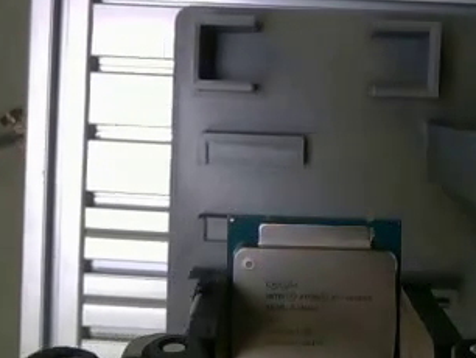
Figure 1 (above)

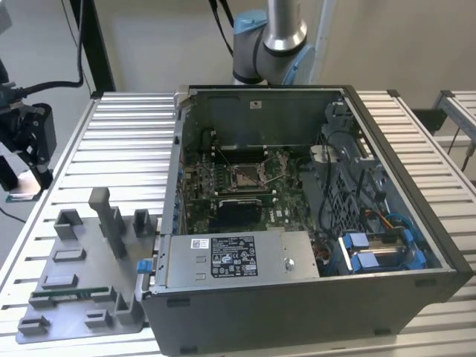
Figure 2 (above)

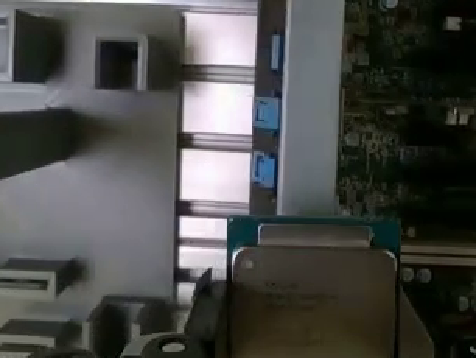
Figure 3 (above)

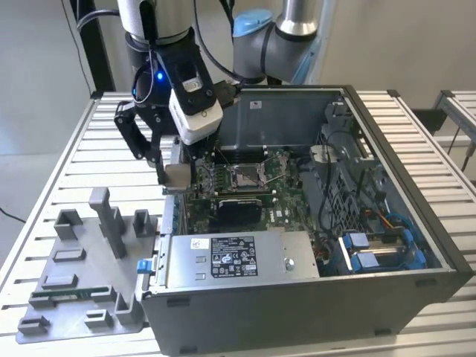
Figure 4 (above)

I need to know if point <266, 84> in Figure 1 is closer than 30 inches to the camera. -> yes
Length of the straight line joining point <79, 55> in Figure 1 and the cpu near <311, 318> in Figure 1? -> Looks like 9.8 inches.
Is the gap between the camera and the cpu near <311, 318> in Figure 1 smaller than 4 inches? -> no
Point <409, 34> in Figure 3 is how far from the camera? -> Somewhere near 12.5 inches.
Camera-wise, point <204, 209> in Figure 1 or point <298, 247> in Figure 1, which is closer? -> Point <298, 247> in Figure 1 is the nearer one.
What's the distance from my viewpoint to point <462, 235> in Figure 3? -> It's 12.9 inches away.
